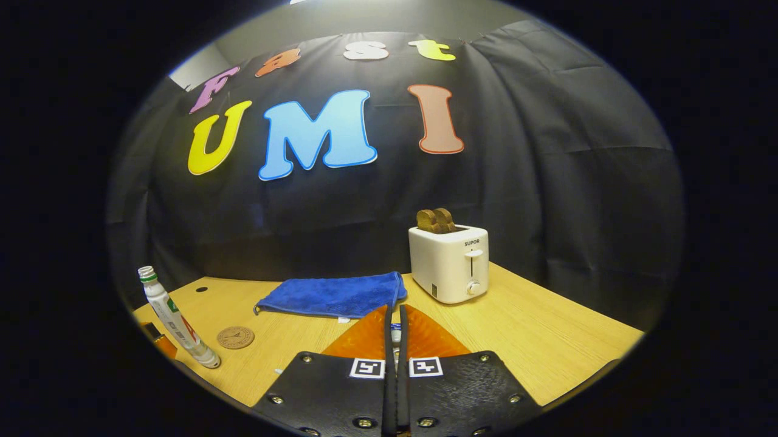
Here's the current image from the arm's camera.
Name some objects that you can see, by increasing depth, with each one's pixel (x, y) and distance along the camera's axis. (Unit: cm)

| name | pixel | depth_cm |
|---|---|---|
| white toaster | [453, 267] | 33.2 |
| blue towel | [353, 297] | 38.2 |
| toasted bread slice | [444, 218] | 42.5 |
| toasted bread slice | [426, 221] | 44.6 |
| blue letter M | [341, 118] | 51.0 |

